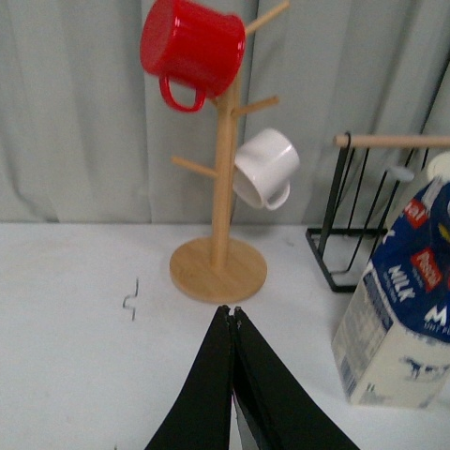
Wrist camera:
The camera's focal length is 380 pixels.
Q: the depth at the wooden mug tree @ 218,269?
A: around 46.9 centimeters
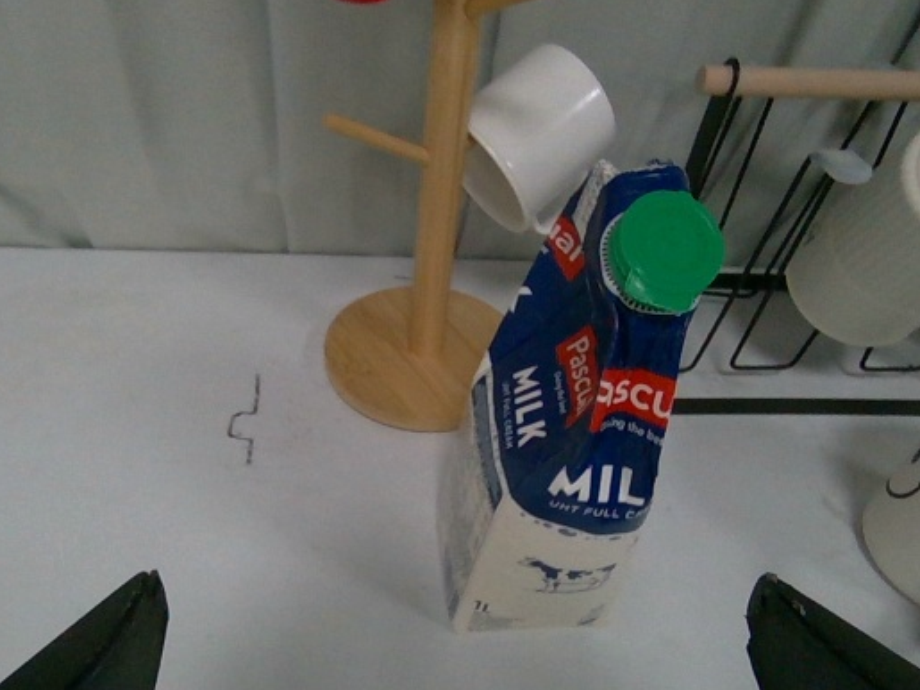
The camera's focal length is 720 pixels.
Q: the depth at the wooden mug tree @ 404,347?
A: around 43.8 centimeters
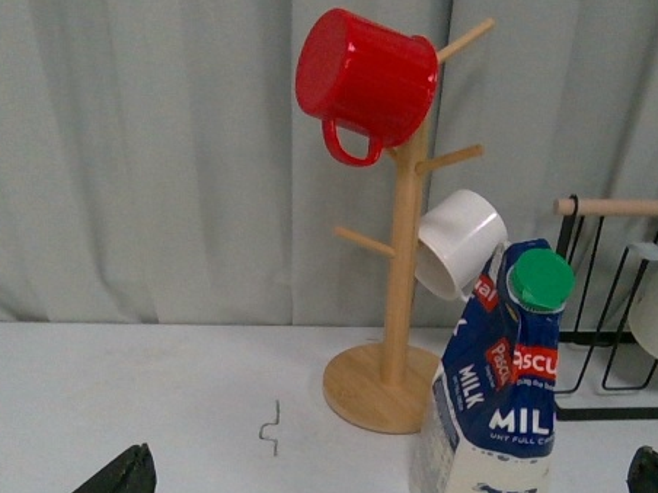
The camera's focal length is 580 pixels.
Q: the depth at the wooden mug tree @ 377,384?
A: around 51.6 centimeters
